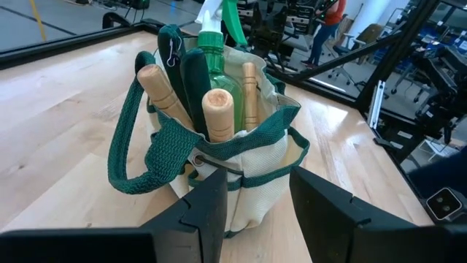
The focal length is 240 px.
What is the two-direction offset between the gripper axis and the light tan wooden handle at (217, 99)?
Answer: 19 millimetres to the left, 30 millimetres up.
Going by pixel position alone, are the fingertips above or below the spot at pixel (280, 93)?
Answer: Below.
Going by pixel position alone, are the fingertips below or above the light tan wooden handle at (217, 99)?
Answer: Below.
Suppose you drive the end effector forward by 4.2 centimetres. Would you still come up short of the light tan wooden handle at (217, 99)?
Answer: No.
